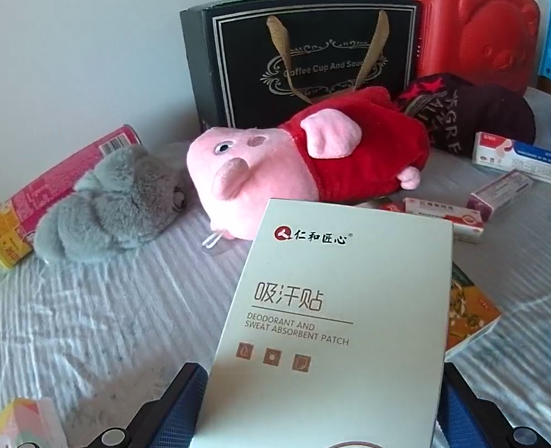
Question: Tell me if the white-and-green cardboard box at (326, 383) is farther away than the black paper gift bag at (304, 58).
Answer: Nope.

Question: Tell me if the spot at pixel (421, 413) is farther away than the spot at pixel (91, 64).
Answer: Nope.

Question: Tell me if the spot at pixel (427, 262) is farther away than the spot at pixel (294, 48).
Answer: Nope.

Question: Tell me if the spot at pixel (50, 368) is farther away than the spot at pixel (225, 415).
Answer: Yep.

